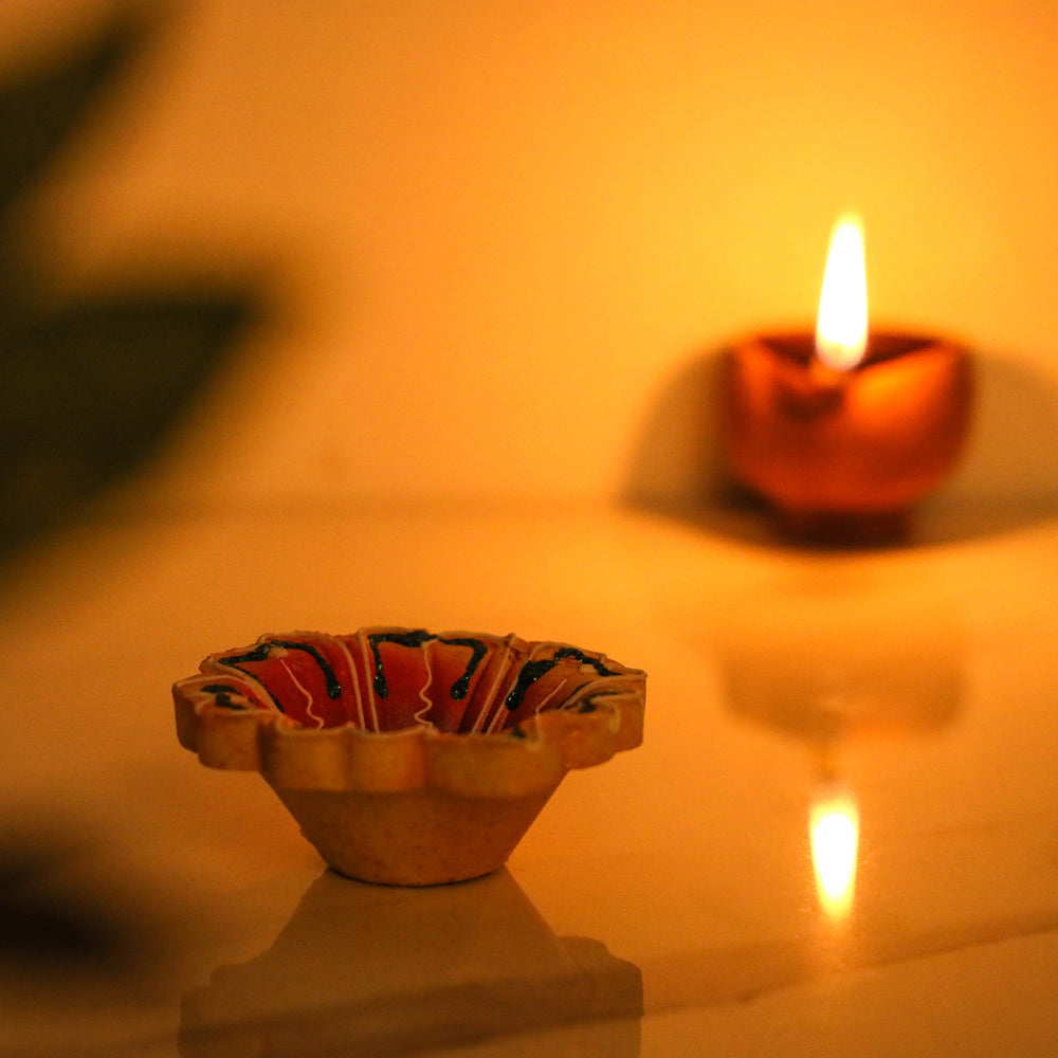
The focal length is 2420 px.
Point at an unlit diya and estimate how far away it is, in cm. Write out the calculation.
Pixel: (411, 739)
Edges: (179, 735), (639, 742)
Apparent span = √((639 - 179)² + (742 - 735)²) = 460 px
Real span ≈ 7.3 cm
Distance = focal length × real span / apparent span = 2420 × 7.3 / 460 = 38.4 cm
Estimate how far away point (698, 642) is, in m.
0.533
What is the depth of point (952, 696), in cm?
49.5
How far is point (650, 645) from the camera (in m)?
0.531
